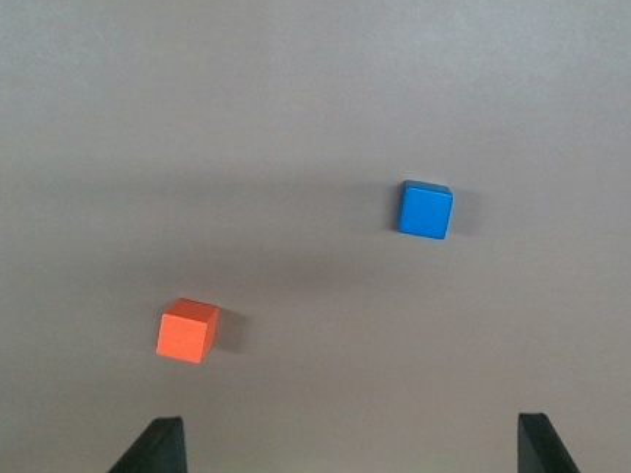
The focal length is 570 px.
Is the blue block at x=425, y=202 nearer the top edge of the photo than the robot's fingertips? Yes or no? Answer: yes
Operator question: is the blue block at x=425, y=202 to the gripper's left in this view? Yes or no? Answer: no
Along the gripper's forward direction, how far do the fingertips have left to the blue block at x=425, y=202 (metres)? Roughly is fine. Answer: 0.43 m
